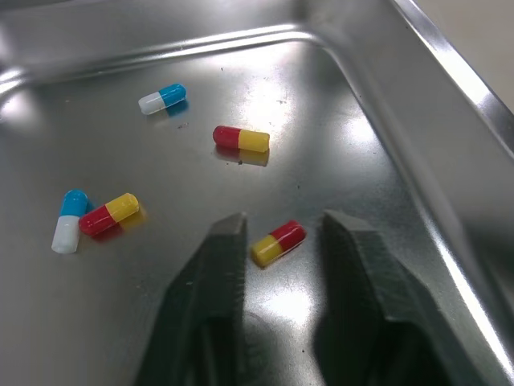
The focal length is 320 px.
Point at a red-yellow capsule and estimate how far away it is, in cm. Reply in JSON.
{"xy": [279, 244], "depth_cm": 9.7}
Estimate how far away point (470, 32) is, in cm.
14.5
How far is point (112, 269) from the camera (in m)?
0.097
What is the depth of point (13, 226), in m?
0.105
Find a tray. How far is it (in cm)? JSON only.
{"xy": [450, 202], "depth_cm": 9.7}
